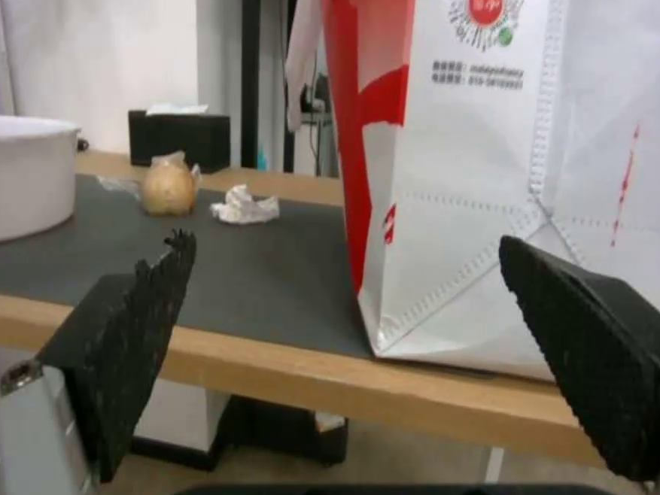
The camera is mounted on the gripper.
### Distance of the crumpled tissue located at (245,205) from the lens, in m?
0.530

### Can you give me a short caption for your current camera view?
A red and white bag stands on a table near a crumpled tissue, a small plastic-wrapped item and a white round container.

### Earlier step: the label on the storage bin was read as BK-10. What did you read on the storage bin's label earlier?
The storage bin's label read BK-10.

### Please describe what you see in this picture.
Between two dark gripper fingers, I see a table holding a large red and white bag, a white round container, a beige item in clear plastic, a crumpled white tissue and a black box.

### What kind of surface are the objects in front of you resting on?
A wooden-edged table with a dark grey top

